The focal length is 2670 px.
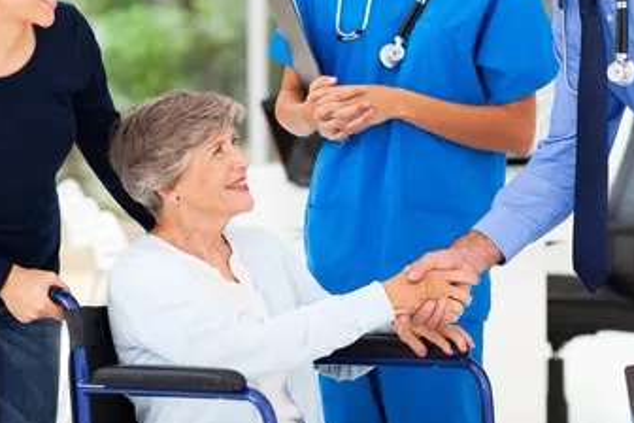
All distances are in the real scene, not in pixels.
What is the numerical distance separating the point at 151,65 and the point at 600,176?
22.9 feet

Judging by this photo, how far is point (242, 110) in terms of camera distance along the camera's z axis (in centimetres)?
392

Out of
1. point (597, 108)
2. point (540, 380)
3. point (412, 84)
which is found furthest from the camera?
point (540, 380)

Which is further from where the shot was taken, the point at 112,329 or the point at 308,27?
the point at 308,27

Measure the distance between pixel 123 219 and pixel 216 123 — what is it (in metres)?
7.09

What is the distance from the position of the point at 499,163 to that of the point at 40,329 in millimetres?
958

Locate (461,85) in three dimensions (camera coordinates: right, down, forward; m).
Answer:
(0.23, -0.20, 4.30)

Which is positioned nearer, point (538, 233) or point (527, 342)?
point (538, 233)

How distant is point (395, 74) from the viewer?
4287 mm

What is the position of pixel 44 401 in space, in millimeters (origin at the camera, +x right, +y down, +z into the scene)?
(-392, 273, 3864)

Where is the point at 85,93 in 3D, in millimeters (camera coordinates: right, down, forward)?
(-335, -171, 3884)

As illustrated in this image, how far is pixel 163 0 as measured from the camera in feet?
34.6

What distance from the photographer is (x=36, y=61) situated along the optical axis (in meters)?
3.67

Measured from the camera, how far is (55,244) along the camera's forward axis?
3858 millimetres

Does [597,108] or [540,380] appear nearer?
[597,108]

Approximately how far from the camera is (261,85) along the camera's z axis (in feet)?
34.7

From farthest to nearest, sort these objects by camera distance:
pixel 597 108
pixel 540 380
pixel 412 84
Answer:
pixel 540 380 > pixel 412 84 > pixel 597 108

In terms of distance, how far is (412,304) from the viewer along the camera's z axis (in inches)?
150

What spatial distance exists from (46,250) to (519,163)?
2.80m

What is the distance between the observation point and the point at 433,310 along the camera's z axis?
12.5ft

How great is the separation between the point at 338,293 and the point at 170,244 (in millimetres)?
581

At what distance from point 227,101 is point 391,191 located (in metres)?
0.48

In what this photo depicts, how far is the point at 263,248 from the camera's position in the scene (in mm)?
4023
